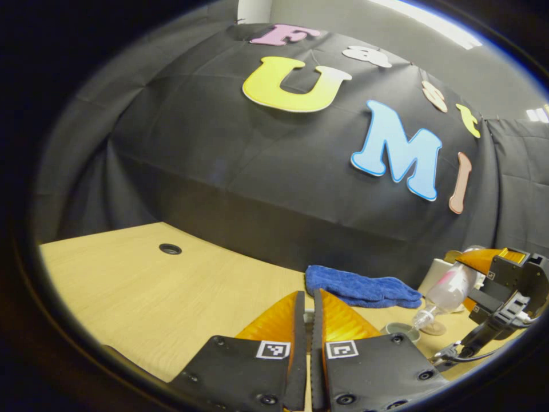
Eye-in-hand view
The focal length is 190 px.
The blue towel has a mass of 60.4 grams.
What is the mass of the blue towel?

60.4 grams

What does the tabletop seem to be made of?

Light-coloured wood

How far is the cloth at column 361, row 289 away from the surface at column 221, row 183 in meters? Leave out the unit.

0.492

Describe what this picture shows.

A fisheye view over a light wooden table shows a black and orange gripper in front, a blue towel and a second gripper near a clear object on the right, and colourful letters on a black curtain behind.

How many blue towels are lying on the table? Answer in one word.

One

